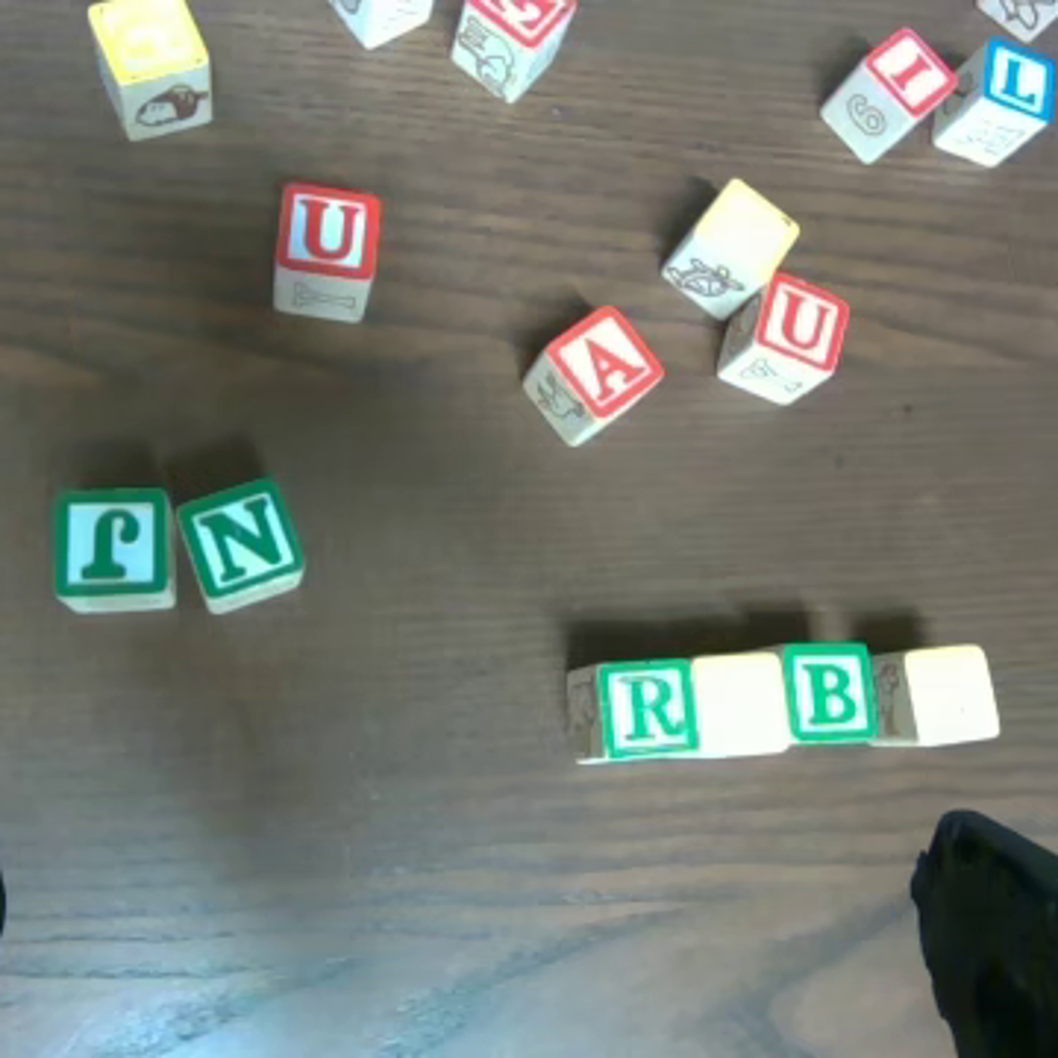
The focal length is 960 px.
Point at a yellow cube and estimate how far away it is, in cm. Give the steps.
Position in the image: (154, 54)
Edge pixels: (101, 75), (208, 54)
Size in pixels = sqrt((208 - 101)^2 + (75 - 54)^2) = 109 px
True size ≈ 3.3 cm
Depth = focal length * true size / size in pixels = 960 * 3.3 / 109 = 29.1 cm
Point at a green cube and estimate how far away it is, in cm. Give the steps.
Position in the image: (239, 524)
Edge pixels: (225, 493), (260, 599)
Size in pixels = sqrt((260 - 225)^2 + (599 - 493)^2) = 112 px
True size ≈ 3.1 cm
Depth = focal length * true size / size in pixels = 960 * 3.1 / 112 = 26.6 cm
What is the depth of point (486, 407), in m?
0.325
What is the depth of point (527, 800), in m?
0.299
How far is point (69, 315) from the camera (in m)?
0.303
